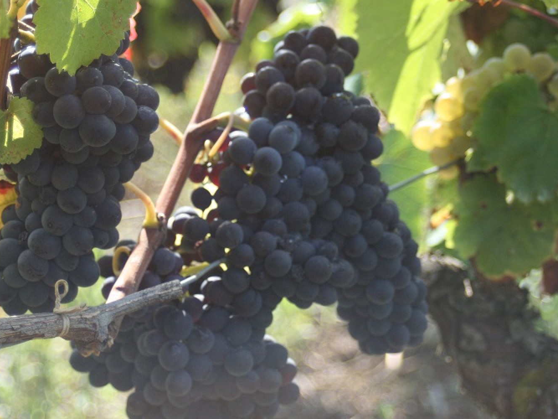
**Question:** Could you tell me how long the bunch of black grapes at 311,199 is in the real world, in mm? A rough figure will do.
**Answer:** 190 millimetres

